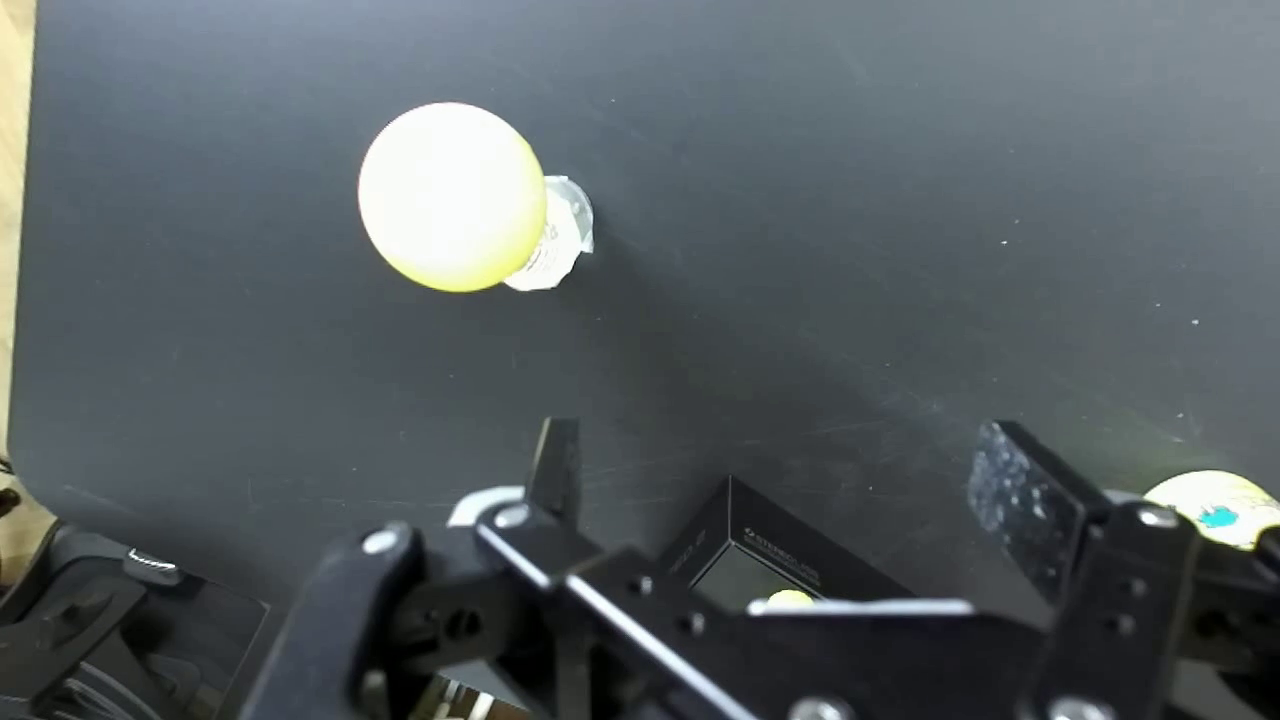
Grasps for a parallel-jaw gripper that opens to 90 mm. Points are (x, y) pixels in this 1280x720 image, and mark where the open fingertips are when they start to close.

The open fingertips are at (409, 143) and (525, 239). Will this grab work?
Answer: No

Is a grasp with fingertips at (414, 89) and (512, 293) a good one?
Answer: Yes

